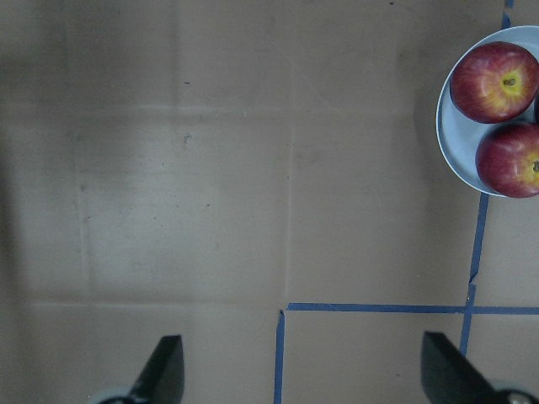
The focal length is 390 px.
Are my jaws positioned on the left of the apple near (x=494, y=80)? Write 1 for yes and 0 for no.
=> 1
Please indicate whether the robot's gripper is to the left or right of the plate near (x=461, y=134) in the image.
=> left
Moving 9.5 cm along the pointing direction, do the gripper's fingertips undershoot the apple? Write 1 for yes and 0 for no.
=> 1
